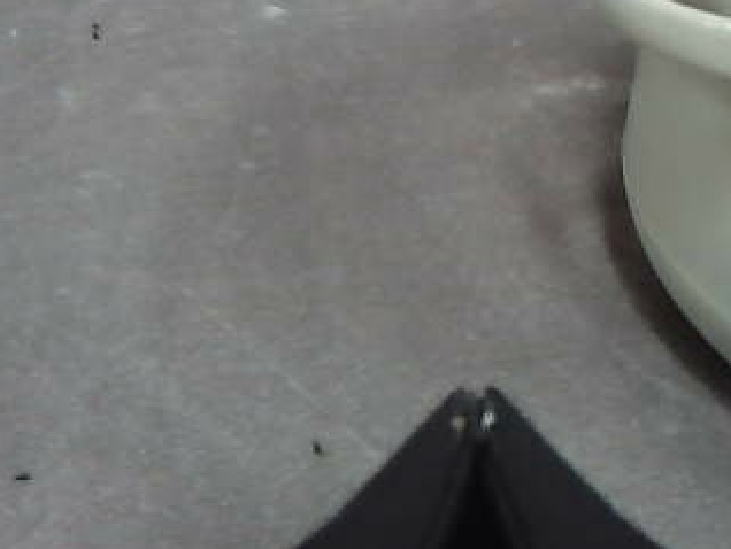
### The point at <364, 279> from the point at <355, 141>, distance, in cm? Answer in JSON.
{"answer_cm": 8.0}

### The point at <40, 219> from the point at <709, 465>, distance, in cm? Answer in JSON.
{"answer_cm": 22.7}

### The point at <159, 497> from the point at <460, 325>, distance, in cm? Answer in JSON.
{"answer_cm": 9.8}

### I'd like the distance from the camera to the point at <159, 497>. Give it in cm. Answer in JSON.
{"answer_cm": 26.8}

